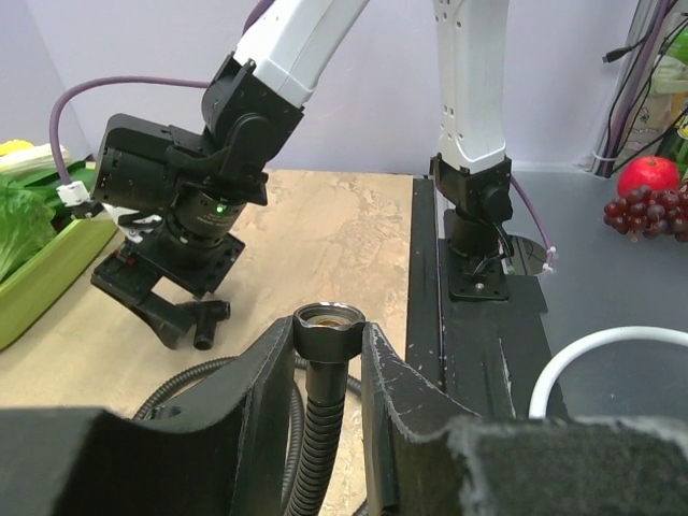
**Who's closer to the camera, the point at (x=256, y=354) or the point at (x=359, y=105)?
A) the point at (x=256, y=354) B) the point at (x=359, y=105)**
A) the point at (x=256, y=354)

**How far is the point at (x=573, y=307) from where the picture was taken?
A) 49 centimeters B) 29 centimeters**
A) 49 centimeters

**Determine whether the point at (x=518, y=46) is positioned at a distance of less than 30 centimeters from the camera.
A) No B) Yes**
A) No

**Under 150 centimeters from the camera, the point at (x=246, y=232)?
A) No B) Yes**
B) Yes

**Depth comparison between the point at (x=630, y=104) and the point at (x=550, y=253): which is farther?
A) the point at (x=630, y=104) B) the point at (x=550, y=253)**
A) the point at (x=630, y=104)

